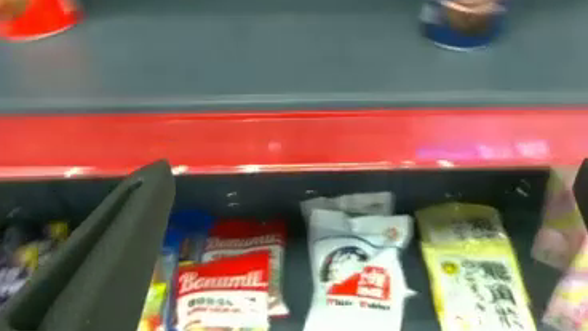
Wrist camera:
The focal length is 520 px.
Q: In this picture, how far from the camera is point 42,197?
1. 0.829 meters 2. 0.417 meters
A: 1
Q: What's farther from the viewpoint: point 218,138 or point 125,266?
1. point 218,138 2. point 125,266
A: 1
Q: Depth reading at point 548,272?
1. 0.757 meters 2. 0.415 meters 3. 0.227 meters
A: 1
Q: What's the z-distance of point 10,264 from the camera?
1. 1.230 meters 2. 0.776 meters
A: 2
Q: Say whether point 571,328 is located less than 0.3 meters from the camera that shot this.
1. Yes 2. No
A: 2
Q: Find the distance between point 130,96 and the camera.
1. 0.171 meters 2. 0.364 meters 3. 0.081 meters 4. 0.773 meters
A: 2
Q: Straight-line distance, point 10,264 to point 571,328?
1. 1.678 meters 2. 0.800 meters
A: 2
